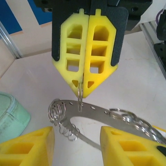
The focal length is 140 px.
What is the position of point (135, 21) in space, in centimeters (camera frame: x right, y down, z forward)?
(5.1, -6.0, 13.3)

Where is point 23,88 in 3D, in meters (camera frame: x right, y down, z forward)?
(-0.247, 0.025, 0.548)

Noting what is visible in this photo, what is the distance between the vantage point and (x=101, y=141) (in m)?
0.093

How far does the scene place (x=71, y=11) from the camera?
3.56 inches

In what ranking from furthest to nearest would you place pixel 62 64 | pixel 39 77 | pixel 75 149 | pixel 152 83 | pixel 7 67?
pixel 7 67
pixel 39 77
pixel 152 83
pixel 75 149
pixel 62 64

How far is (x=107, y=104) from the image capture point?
377 millimetres

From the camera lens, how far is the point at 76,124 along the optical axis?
1.183 ft

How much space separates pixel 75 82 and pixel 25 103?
0.427 meters

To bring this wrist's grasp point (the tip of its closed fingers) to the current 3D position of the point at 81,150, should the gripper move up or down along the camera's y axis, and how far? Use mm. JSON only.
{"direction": "down", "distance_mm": 118}

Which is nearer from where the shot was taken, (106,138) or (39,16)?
(106,138)

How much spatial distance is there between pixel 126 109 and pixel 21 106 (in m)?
0.297

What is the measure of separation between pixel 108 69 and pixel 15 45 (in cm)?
86.3

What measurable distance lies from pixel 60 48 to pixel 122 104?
1.003ft

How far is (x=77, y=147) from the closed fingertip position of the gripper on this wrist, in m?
0.249

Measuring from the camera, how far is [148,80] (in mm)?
401

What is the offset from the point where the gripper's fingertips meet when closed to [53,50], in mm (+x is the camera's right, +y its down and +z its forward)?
(-17, -58, 4)

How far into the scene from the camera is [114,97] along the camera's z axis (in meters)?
0.387

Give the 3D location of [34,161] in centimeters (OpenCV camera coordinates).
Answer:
(-2.1, 3.3, 5.6)

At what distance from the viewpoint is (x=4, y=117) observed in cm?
33.4

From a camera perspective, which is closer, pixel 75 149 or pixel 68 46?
pixel 68 46

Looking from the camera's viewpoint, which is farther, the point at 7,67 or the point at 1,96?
the point at 7,67

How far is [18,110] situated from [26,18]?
54.5 centimetres

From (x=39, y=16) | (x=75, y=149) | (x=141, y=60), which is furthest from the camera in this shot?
(x=39, y=16)

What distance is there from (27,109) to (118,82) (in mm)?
316

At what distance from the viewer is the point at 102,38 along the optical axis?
10.6 centimetres

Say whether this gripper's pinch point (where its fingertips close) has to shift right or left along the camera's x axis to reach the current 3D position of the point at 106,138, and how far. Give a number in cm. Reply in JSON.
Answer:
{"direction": "right", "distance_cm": 1.7}

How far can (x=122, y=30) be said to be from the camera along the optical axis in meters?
0.094
